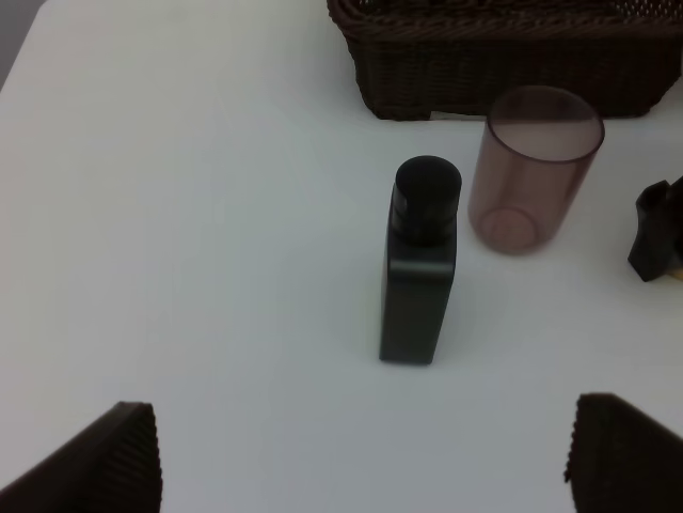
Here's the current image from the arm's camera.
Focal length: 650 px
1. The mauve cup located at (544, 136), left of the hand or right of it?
right
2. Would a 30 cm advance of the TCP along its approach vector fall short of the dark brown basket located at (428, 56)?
yes
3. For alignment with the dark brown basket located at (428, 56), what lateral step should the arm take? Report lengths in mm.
55 mm to the right
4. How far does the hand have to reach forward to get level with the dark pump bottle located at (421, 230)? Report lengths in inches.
7.3 in
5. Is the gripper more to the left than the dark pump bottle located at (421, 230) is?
yes
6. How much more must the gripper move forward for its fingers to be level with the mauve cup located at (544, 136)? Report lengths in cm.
29.5 cm
